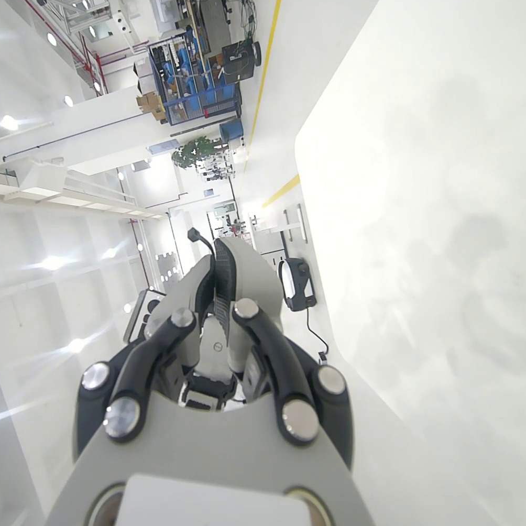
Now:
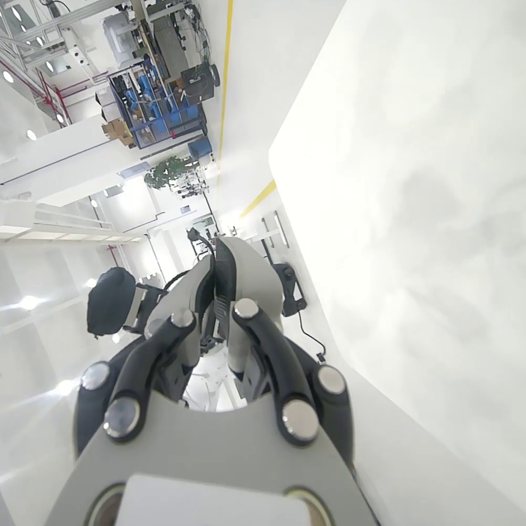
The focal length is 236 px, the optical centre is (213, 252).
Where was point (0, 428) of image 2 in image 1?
[18, 370]
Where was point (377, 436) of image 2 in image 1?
[366, 439]
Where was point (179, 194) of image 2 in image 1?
[205, 176]
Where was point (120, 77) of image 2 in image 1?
[160, 48]
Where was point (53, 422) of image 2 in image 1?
[64, 373]
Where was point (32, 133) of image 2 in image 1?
[69, 99]
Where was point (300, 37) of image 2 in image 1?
[352, 19]
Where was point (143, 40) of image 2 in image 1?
[187, 9]
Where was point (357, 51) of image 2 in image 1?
[391, 41]
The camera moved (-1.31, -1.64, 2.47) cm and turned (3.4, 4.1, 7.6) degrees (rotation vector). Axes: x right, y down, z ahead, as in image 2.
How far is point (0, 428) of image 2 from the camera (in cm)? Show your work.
In image 1: (18, 370)
Lens distortion: small
With the camera's turn undone = (18, 370) rotated by (-3.4, -4.1, -7.6) degrees = (0, 425)
Shift in y = 425 - 428 = -3 px, too small to triangulate
Depth by eye ≈ 342.9 cm
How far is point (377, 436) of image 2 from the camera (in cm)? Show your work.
In image 1: (366, 439)
Lens distortion: small
With the camera's turn undone = (366, 439) rotated by (-3.4, -4.1, -7.6) degrees = (373, 432)
Shift in x = 373 - 377 = -4 px, too small to triangulate
Depth by eye ≈ 230.9 cm
